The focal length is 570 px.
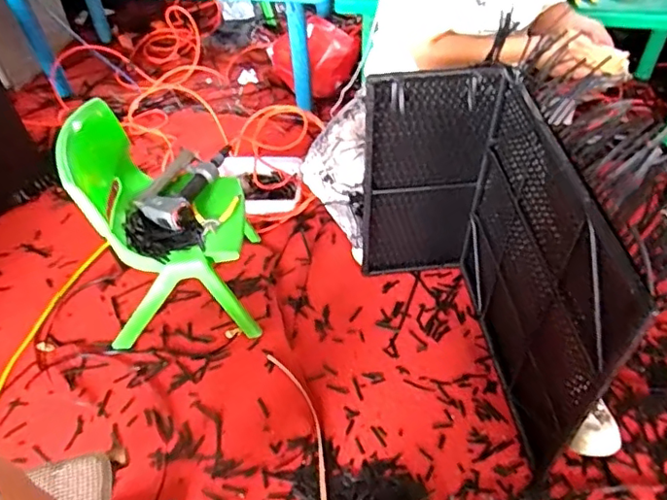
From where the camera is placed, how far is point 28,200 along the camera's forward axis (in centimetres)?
179.9

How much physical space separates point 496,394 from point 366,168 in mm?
610

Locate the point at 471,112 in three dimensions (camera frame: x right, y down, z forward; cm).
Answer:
(29.5, -29.6, 121.7)

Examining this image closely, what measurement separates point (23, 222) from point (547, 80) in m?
1.509

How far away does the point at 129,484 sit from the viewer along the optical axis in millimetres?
1209

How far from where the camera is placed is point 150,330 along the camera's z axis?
1.465m

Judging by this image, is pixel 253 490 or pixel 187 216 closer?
pixel 253 490

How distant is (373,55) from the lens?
5.468ft

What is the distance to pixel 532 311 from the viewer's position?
44.75 inches

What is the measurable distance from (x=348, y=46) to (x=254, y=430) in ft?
4.727

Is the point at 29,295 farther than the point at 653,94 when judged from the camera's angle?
No

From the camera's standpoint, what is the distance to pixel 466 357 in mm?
1394

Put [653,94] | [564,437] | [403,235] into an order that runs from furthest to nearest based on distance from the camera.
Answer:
[653,94] > [403,235] > [564,437]

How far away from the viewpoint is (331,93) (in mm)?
2141

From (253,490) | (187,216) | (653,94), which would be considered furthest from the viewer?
(653,94)

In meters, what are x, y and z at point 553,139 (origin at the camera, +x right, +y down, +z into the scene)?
(0.381, -0.191, 0.979)

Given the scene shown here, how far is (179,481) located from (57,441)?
0.991 feet

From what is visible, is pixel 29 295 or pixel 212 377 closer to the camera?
pixel 212 377

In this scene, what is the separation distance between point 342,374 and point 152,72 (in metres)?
1.633

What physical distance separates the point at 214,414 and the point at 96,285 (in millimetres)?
531

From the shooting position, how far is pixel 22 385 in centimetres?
138.7

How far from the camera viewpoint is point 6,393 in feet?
4.501

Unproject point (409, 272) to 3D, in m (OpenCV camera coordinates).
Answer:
(0.213, 0.062, 1.580)
